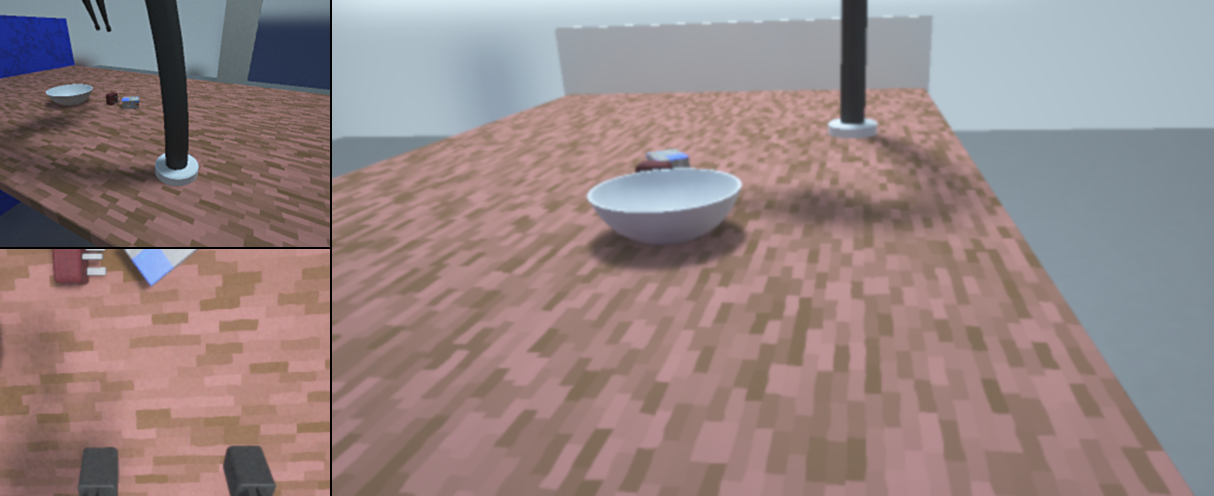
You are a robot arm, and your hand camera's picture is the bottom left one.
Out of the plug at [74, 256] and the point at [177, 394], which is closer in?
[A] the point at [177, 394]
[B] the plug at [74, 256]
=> B
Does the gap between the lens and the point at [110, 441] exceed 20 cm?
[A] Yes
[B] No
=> A
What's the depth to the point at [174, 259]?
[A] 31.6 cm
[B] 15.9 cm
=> A
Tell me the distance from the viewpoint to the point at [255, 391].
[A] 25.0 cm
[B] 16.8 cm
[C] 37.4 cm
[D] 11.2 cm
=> C
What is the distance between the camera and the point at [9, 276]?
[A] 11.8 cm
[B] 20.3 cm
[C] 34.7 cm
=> C
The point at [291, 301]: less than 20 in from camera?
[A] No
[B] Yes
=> B
